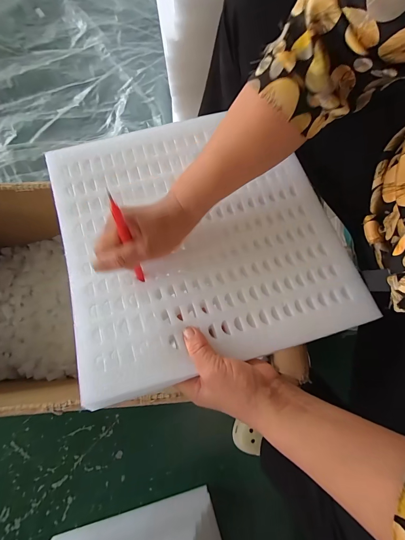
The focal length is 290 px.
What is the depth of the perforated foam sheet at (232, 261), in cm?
36.2
